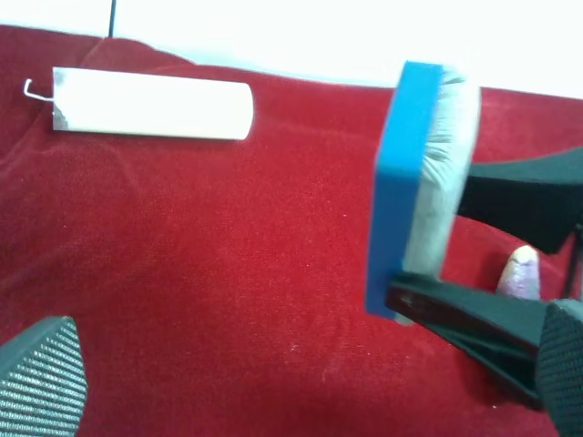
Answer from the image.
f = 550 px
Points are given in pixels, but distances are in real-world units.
d(the spot at (56, 128), the spot at (236, 355))	8.9 inches.
the spot at (250, 253) observed depth	17.6 inches.
distance camera to the spot at (289, 244)	18.4 inches.
the spot at (56, 128) camera distance	17.3 inches.
depth reading for the spot at (236, 355)	15.7 inches.
the spot at (339, 28) camera range	23.4 inches.
d(the spot at (88, 117), the spot at (289, 244))	7.5 inches.
